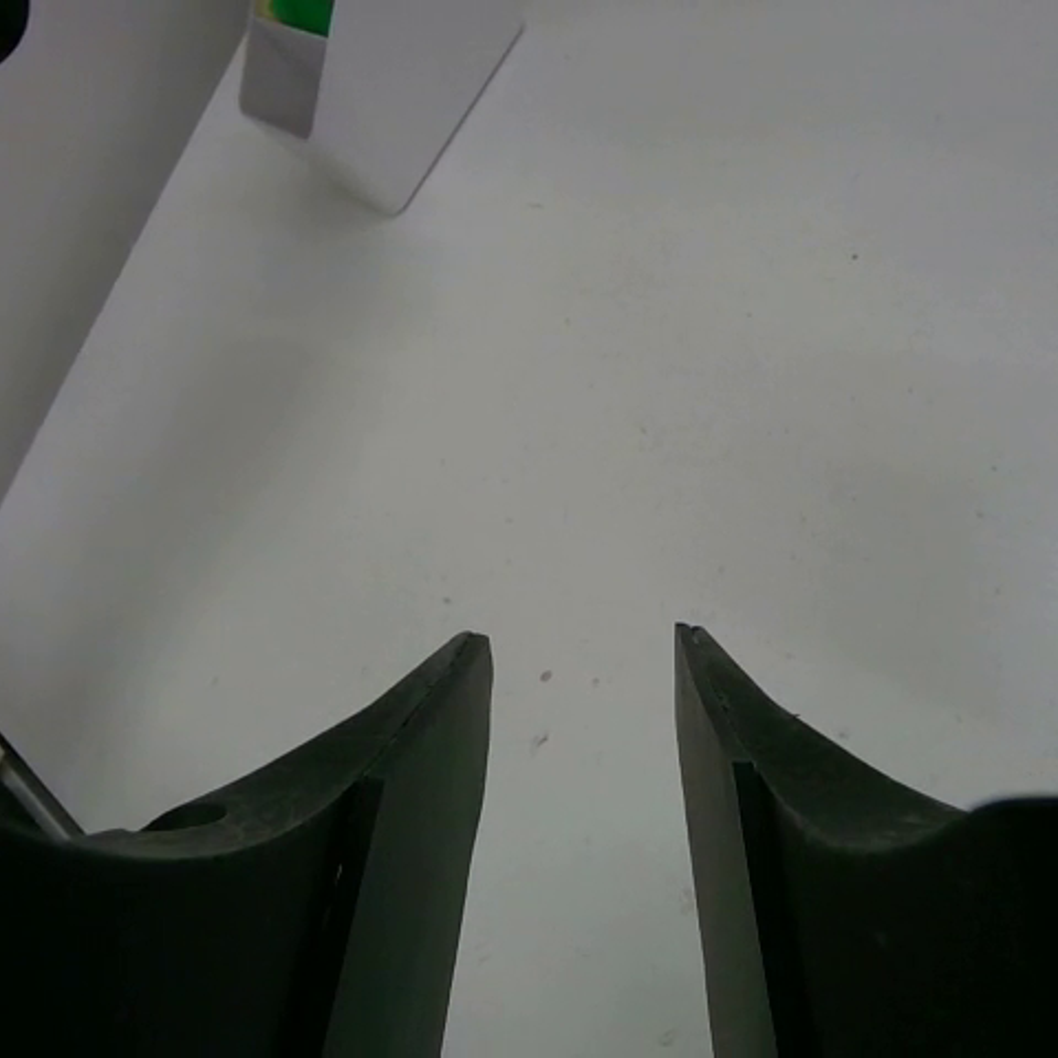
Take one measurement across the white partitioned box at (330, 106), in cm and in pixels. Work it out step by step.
Actual size ≈ 13.2 cm
Endpoints: (241, 106), (470, 106)
Size in pixels = 470 - 241 = 229 px
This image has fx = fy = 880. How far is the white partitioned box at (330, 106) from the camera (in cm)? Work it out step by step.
Depth = focal length · actual size / size in pixels = 880 · 13.2 / 229 = 50.7 cm
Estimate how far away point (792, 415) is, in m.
0.348
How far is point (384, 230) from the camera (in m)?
0.521
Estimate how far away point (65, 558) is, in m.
0.593
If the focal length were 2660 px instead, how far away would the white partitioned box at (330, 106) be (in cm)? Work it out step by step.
Depth = focal length · actual size / size in pixels = 2660 · 13.2 / 229 = 153.3 cm
